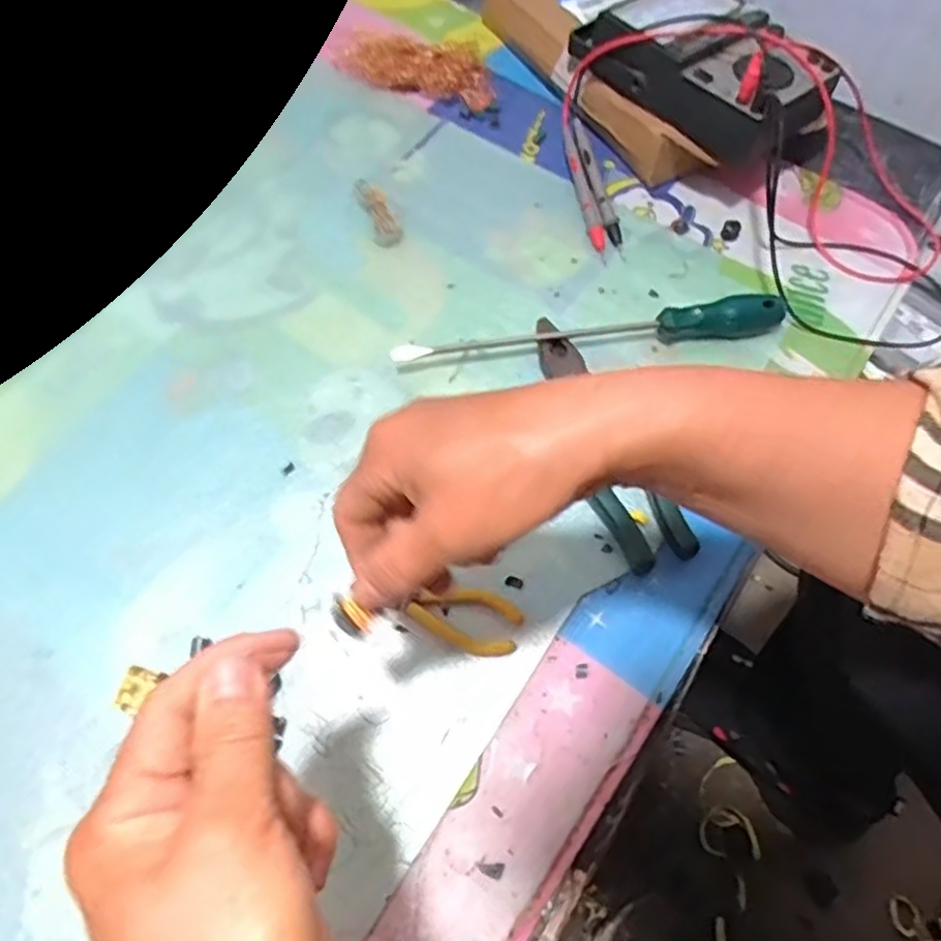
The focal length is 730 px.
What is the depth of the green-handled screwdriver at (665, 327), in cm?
53.7
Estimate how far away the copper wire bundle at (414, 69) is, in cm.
66.2
